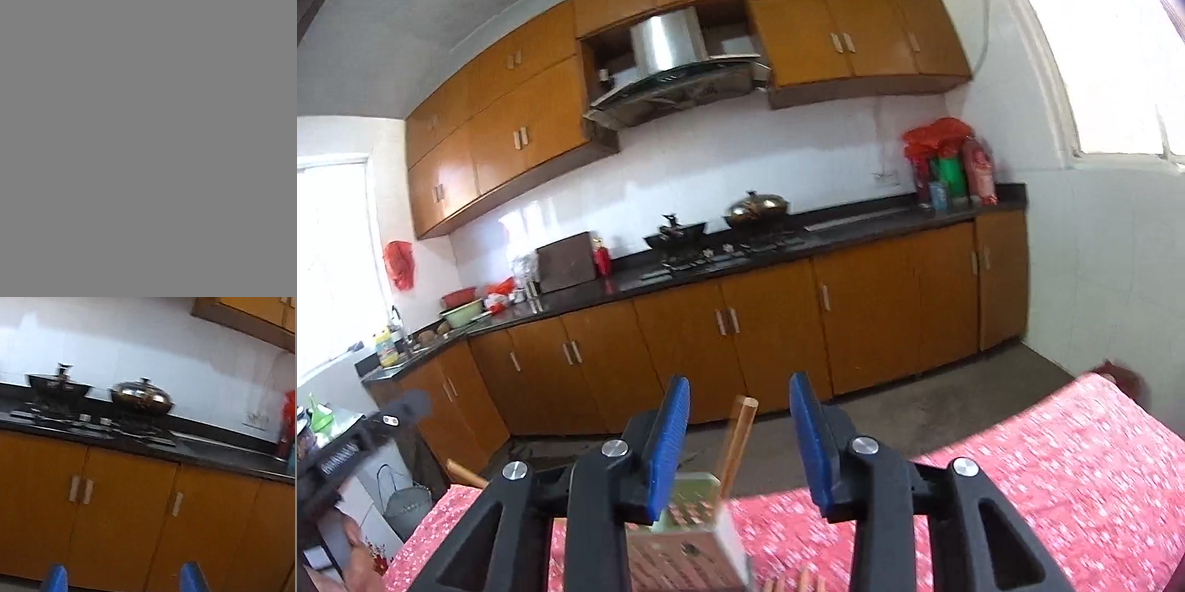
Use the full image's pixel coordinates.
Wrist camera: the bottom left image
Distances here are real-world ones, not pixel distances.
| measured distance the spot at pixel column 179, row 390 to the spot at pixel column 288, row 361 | 0.8 meters |
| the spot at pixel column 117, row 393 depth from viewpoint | 1.6 meters |
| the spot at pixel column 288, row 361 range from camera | 2.1 meters |
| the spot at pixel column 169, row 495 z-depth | 1.5 meters |
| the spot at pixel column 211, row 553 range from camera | 1.6 meters |
